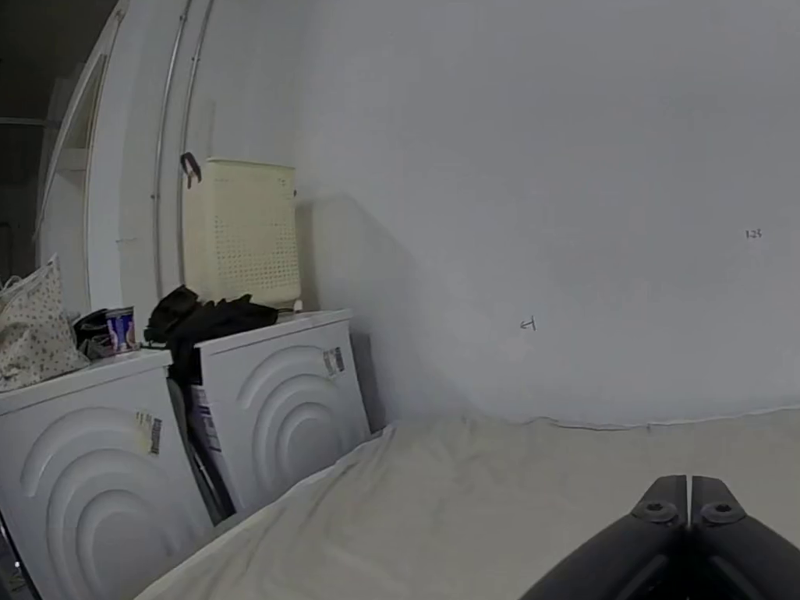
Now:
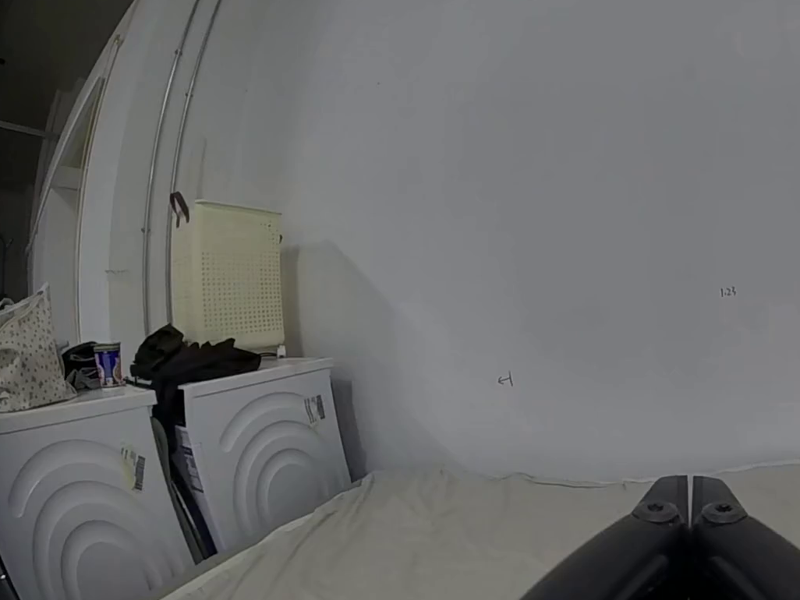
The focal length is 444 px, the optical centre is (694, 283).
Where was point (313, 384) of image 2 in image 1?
[331, 336]
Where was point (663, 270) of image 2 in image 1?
[688, 212]
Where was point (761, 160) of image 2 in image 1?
[786, 103]
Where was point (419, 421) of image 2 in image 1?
[440, 369]
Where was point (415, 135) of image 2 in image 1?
[433, 82]
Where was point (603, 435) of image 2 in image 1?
[626, 378]
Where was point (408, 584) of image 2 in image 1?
[434, 529]
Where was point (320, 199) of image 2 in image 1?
[335, 151]
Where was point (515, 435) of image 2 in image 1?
[537, 379]
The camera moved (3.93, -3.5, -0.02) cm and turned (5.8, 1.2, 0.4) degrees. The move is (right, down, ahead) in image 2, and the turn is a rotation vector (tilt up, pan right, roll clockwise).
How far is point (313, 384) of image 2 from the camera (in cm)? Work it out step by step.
Match in image 1: (331, 336)
Lens distortion: too large to triangulate
Depth by eye ≈ 97.4 cm
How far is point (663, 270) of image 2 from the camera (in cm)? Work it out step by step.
Match in image 1: (688, 212)
Lens distortion: small
Corrected for the turn = (688, 212) rotated by (-5.8, -1.2, -0.4) degrees = (678, 258)
Shift in x = 678 − 663 = 15 px
Pixels from centre = 678 − 694 = -16 px
Depth = (focal length × move right − pixels from centre × move ahead) ÷ shift = (444 × 3.93 − (-16) × (-0.02)) ÷ 15 = (1744.92 − 0.32) ÷ 15 = 1744.6 ÷ 15 = 116.3 cm
